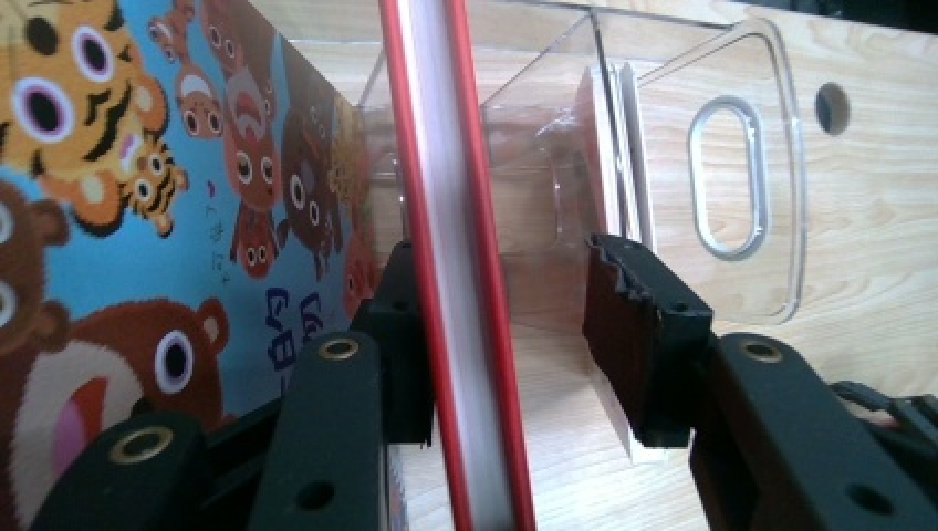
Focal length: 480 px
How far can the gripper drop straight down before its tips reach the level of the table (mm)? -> 191 mm
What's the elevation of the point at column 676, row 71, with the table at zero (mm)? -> 95 mm
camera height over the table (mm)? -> 291 mm
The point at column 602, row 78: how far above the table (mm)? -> 127 mm
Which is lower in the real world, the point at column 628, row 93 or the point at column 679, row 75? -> The point at column 679, row 75
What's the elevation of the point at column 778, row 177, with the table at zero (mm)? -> 141 mm
